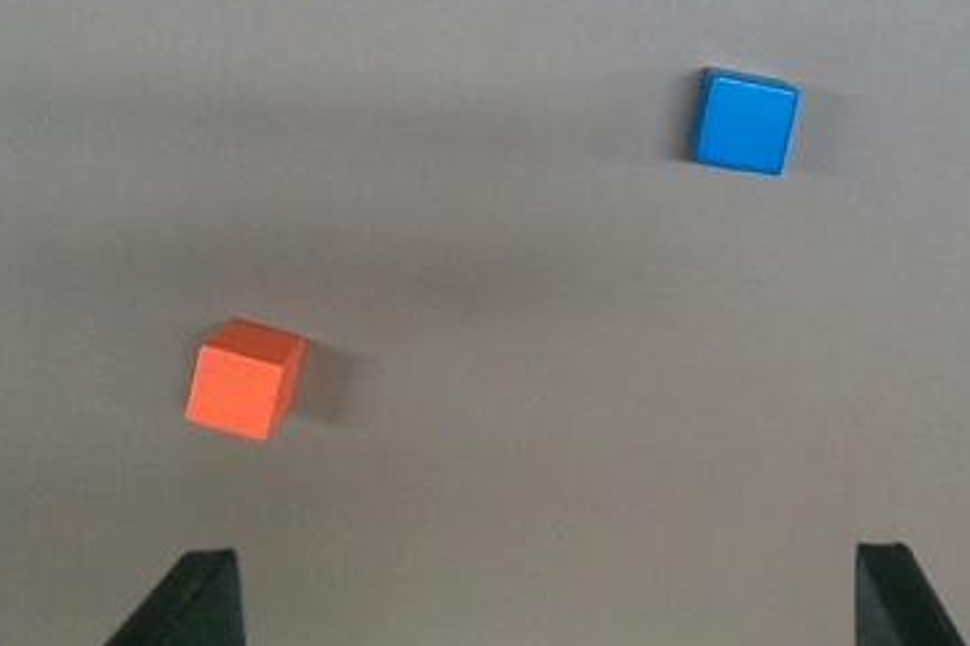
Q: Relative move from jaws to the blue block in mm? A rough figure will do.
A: right 87; up 50; forward 424
